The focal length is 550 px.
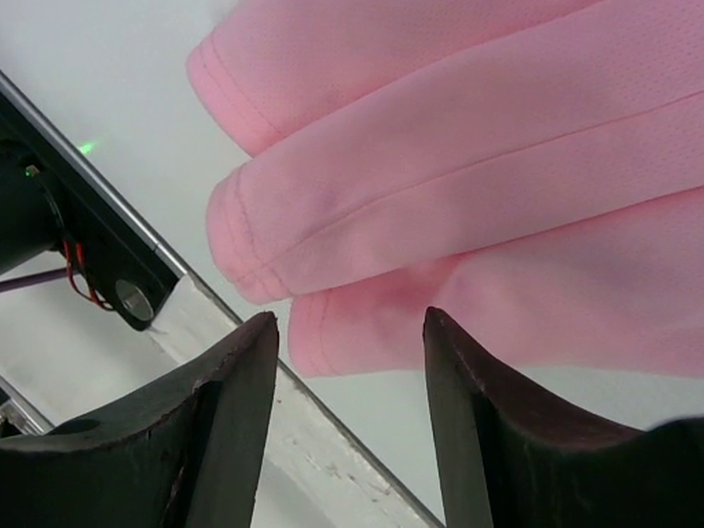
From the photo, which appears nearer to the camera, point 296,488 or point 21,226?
point 21,226

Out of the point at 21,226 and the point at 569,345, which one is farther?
the point at 21,226

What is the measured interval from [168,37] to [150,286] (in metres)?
0.153

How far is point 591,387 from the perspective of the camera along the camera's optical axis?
187mm

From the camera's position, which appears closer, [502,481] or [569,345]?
[502,481]

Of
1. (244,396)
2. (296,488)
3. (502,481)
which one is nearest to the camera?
(502,481)

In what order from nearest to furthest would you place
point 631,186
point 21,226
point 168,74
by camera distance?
point 631,186, point 168,74, point 21,226

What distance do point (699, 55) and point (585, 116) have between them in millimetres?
28

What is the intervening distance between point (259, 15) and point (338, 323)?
11.3 cm

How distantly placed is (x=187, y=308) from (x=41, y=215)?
0.306ft

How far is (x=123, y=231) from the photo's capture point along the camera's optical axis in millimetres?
299

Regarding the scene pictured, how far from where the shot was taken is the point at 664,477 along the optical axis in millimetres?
35

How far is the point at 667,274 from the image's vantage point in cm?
14.5

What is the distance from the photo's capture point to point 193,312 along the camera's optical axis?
1.025 feet

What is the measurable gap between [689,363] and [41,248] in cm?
32.1

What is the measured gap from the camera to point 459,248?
6.73 inches

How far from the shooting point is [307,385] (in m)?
0.292

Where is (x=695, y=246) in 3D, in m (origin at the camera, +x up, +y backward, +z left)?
(0.004, -0.138, -0.090)

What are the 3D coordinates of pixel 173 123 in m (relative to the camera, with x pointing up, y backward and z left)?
(0.060, -0.232, 0.076)

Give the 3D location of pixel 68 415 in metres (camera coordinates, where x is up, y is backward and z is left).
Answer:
(-0.167, -0.610, 0.313)

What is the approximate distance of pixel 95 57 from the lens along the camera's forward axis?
9.30 inches

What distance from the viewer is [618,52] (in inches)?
4.90

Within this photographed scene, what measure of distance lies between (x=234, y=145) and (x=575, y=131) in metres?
0.133
